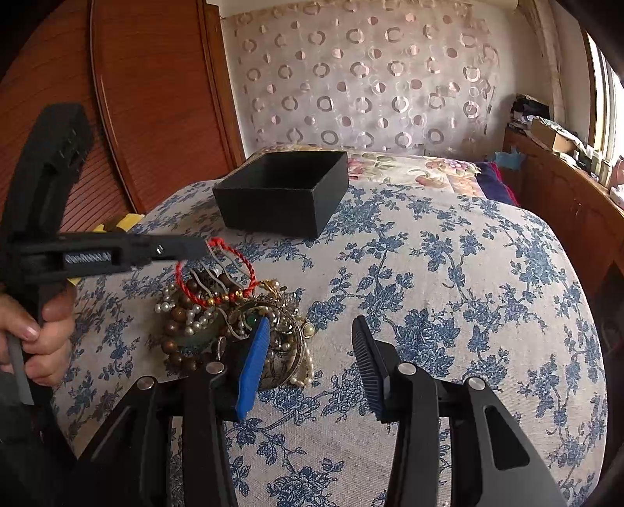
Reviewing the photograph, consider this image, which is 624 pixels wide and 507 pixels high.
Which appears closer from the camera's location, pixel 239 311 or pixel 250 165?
pixel 239 311

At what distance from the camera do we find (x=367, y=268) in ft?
0.69

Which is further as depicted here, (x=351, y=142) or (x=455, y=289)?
(x=351, y=142)

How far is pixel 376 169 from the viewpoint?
108.9 cm

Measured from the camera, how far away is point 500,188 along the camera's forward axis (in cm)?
85.8

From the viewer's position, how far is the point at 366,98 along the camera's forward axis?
63.21 inches

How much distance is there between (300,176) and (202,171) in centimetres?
105.8

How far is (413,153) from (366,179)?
3.832ft

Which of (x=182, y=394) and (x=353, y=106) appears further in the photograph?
(x=353, y=106)

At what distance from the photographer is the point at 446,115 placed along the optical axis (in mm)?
1456

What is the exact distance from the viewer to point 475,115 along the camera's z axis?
1.33 m

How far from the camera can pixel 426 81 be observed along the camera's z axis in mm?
1331

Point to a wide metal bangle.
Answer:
(288, 362)

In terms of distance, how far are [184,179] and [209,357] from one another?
1.15 metres

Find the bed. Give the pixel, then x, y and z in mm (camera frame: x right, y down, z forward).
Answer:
(448,273), at (123, 9, 191)

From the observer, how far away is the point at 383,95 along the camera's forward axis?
154.5 centimetres

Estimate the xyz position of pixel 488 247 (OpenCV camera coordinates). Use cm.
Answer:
(19.1, -1.7, 20.7)

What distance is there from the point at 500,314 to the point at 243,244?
0.26 meters

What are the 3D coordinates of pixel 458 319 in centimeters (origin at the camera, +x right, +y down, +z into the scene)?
(11.2, 4.3, 15.6)
